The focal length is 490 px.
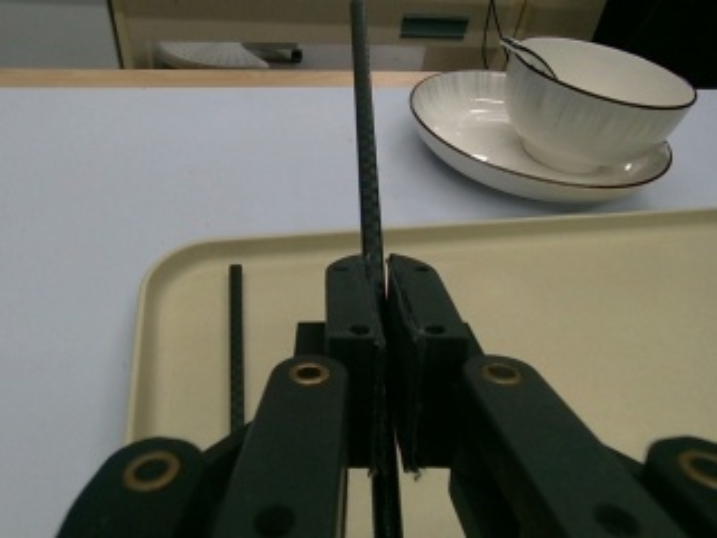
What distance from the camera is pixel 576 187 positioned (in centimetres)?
28.4

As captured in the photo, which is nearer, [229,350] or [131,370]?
[131,370]

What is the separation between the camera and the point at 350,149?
35.0 centimetres

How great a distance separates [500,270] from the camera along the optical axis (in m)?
0.264

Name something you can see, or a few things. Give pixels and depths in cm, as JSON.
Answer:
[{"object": "black chopstick", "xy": [366, 169], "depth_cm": 12.6}]

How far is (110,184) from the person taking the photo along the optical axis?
28.2 centimetres

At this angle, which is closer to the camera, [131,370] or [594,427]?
[131,370]

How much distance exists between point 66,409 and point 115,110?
25.7 centimetres

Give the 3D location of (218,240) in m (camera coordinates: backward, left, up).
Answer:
(-0.235, 0.069, 0.014)

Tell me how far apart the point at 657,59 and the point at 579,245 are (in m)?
1.185

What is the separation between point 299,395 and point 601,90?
0.384m

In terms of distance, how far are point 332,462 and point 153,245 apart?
22.4cm

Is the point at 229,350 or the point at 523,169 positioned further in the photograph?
the point at 523,169

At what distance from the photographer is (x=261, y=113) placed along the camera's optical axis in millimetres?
376

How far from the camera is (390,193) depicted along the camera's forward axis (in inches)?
12.33

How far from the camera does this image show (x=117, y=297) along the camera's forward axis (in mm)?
218

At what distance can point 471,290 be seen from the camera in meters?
0.249

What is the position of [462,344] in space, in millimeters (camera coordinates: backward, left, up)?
(-75, -16, -11)
